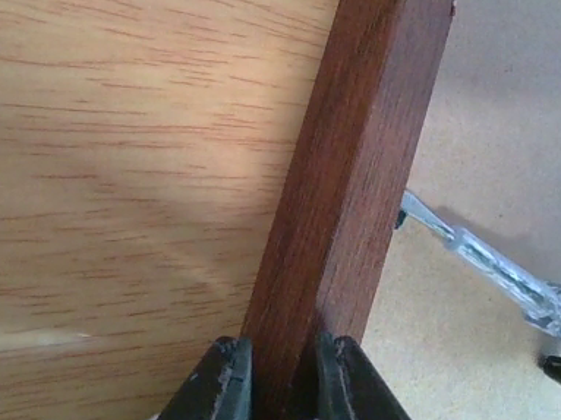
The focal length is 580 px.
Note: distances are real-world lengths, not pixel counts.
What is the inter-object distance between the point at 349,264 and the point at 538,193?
8.3 cm

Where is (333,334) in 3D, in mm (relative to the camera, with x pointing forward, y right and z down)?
(99, 9, 21)

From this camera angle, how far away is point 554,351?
17.4cm

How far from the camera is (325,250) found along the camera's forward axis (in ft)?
0.306

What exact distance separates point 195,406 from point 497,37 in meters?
0.107

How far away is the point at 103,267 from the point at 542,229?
0.125 metres

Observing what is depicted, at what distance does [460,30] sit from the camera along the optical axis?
0.399ft

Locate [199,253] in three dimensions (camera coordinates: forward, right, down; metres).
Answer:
(0.095, -0.013, 0.007)

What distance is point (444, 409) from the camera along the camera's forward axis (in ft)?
0.460

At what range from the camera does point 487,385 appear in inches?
5.96

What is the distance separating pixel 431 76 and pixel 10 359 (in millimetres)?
83

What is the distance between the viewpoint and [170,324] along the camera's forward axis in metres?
0.095

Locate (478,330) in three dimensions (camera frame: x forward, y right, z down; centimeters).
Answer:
(14.4, 4.9, 2.9)

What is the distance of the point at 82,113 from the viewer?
0.079m

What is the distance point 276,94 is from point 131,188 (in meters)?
0.031

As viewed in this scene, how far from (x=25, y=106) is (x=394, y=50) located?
5.8 centimetres

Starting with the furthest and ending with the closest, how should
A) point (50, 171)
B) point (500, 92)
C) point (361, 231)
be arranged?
point (500, 92) > point (361, 231) > point (50, 171)

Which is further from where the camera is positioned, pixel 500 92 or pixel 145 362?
pixel 500 92

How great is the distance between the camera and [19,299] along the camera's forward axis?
78 millimetres

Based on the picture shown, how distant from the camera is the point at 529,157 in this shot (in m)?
0.149

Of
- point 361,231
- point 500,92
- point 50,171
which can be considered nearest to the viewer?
point 50,171

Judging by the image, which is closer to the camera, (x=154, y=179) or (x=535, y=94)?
(x=154, y=179)
